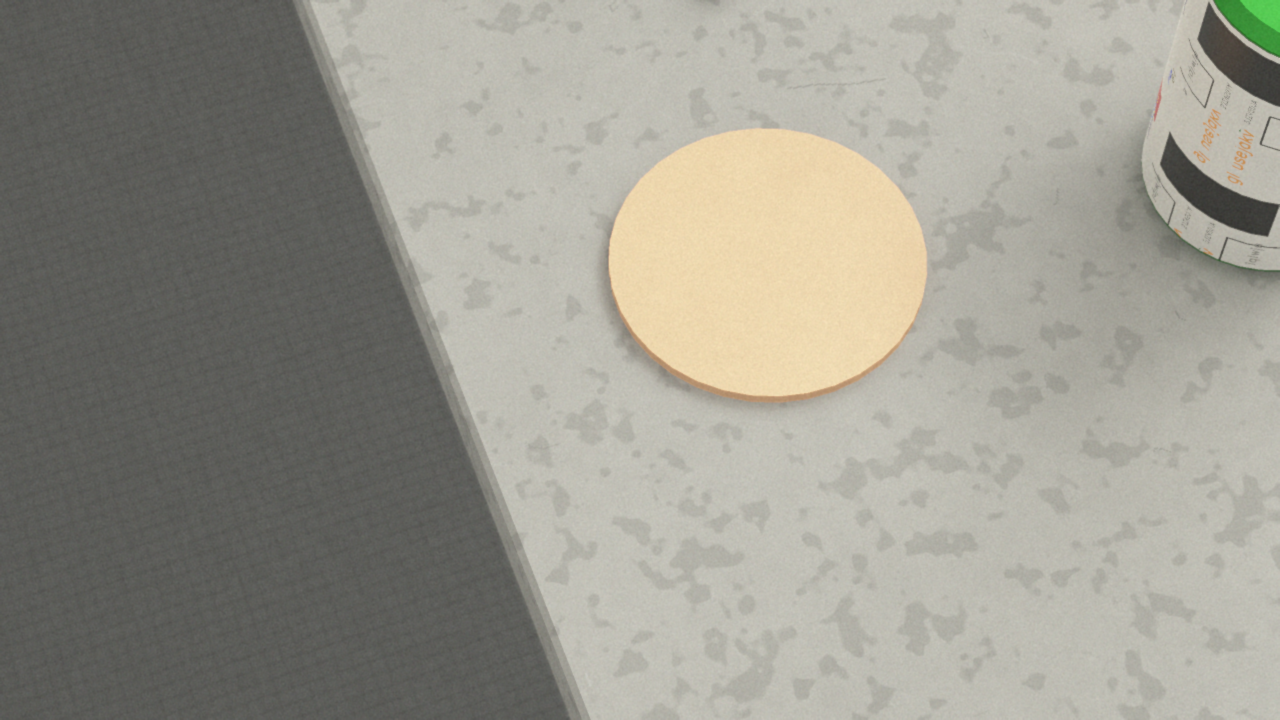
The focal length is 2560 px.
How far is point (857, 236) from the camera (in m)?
0.797
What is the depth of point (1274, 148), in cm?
73.7
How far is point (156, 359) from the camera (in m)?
1.830
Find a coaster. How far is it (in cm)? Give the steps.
Pixel: (767, 265)
Edges: (609, 266), (926, 266)
Size in the image = 926 - 609 = 317 px
Physical size ~ 9.8 cm
Depth = focal length * physical size / size in the image = 2560 * 9.8 / 317 = 79.1 cm
